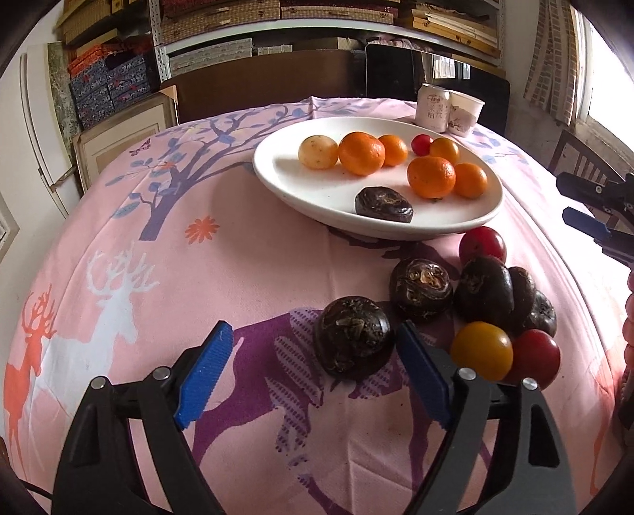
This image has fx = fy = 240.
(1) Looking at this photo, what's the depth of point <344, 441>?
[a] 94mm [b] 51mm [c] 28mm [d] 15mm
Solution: a
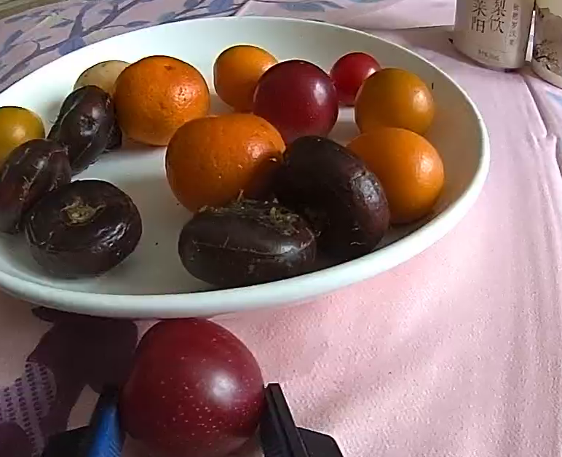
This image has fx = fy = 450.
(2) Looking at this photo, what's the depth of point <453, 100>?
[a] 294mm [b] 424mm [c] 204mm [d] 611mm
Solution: c
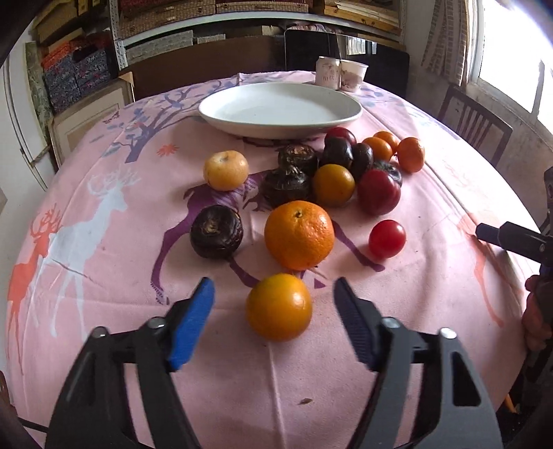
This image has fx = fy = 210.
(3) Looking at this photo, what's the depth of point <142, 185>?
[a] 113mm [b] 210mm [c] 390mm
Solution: b
